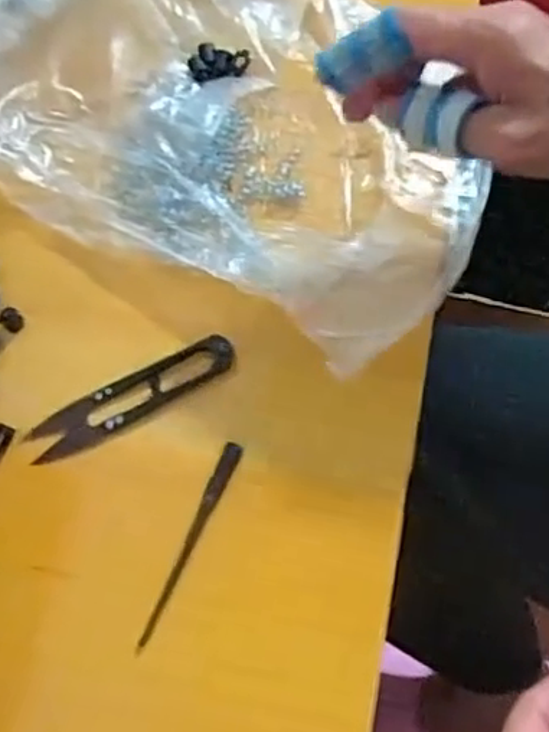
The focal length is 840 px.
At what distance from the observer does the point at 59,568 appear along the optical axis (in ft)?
1.275

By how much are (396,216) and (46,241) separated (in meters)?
0.182

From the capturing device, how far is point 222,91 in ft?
1.464

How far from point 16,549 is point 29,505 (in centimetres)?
1.9

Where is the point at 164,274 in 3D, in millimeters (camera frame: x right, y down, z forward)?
(-55, -47, 420)

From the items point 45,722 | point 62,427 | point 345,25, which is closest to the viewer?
point 45,722

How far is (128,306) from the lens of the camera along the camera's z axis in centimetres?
42.1

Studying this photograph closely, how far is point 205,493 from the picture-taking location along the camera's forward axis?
1.277 ft

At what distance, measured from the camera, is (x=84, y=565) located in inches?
15.24

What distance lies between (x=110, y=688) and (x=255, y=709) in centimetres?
6.1

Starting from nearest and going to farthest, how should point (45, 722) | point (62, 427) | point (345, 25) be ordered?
point (45, 722) → point (62, 427) → point (345, 25)

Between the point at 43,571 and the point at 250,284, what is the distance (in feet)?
0.509

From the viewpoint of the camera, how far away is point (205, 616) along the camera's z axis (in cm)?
37.3

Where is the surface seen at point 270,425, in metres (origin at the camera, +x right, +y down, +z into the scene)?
(-0.002, 0.027, 0.399)

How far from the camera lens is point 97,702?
0.369 metres

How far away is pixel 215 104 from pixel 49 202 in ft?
0.334

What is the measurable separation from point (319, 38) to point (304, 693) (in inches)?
13.01

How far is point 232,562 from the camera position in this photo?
0.380 meters

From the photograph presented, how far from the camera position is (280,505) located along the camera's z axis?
15.36 inches

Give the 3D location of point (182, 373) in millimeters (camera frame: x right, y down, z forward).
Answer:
(-43, 2, 402)

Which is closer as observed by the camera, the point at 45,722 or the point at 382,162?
the point at 45,722

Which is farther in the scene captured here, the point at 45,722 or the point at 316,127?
the point at 316,127

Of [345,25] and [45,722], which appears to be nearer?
[45,722]
